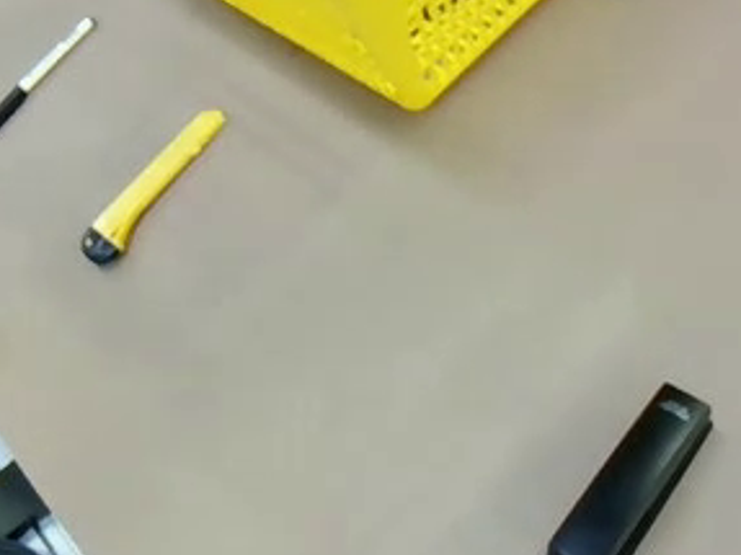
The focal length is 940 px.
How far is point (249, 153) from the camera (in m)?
0.70
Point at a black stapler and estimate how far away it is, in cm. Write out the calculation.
Position in the image: (626, 494)
Edges: (597, 474), (657, 514)
Apparent span = √((657 - 597)² + (514 - 474)²) = 72 px
True span ≈ 3.5 cm
Distance from the camera = focal length · true span / apparent span = 940 · 3.5 / 72 = 45.7 cm
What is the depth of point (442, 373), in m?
0.56
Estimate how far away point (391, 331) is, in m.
0.59
